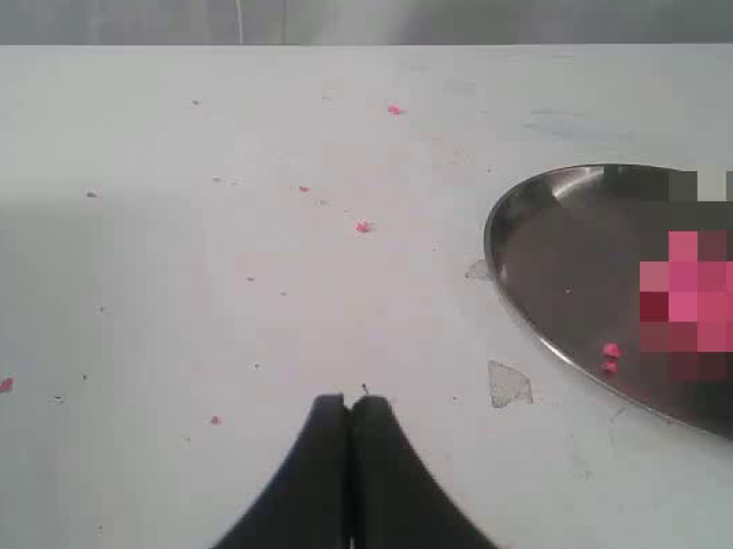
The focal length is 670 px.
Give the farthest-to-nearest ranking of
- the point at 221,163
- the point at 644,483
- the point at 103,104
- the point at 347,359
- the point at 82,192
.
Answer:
1. the point at 103,104
2. the point at 221,163
3. the point at 82,192
4. the point at 347,359
5. the point at 644,483

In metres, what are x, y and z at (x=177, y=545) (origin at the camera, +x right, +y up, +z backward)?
(-0.070, -0.101, -0.252)

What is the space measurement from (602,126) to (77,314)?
1.544 feet

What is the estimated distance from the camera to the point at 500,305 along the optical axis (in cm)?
38.7

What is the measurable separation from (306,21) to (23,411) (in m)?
0.552

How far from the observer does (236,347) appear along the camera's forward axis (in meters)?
0.337

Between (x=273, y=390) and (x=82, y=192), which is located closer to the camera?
(x=273, y=390)

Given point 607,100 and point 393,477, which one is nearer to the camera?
point 393,477

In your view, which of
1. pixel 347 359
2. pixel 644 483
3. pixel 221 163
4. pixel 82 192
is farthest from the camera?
pixel 221 163

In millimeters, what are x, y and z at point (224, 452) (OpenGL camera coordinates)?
(-61, -76, -287)

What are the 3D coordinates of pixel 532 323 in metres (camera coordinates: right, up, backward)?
(0.088, -0.026, -0.363)

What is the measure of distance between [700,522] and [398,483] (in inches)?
10.04

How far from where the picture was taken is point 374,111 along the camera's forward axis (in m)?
0.584

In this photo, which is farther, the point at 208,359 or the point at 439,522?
the point at 208,359

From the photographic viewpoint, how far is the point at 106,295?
0.356 metres

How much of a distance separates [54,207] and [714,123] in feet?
1.869

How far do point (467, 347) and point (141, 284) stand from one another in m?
0.179

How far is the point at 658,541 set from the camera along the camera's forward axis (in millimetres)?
279

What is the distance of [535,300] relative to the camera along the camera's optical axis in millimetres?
394

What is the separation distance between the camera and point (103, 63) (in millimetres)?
606

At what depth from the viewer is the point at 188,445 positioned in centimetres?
28.8

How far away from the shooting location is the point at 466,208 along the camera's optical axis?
0.467m

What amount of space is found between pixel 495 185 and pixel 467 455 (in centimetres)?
25.0
